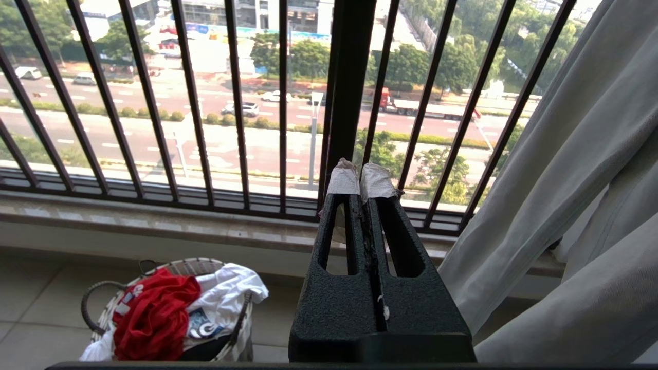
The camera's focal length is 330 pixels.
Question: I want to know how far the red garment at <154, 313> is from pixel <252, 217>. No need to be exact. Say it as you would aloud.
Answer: forty-four centimetres

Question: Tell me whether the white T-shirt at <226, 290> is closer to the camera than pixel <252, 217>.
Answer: yes

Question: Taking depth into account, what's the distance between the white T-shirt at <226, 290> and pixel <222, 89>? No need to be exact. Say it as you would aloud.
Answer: fifty-two centimetres

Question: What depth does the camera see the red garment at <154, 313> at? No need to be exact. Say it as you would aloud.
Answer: sixty-nine centimetres

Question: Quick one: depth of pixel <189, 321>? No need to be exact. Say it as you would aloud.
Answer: seventy centimetres

